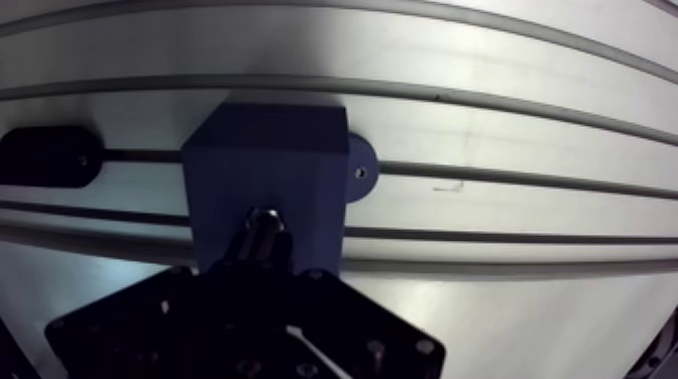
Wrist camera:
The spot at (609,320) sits 308 mm from the camera.
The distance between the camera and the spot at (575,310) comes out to 298 mm.
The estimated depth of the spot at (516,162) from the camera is 237 mm.
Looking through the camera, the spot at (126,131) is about 225 mm away.
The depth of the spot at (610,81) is 205 mm.
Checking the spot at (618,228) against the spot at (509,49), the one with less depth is the spot at (509,49).
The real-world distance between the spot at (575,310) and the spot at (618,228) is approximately 88 mm.
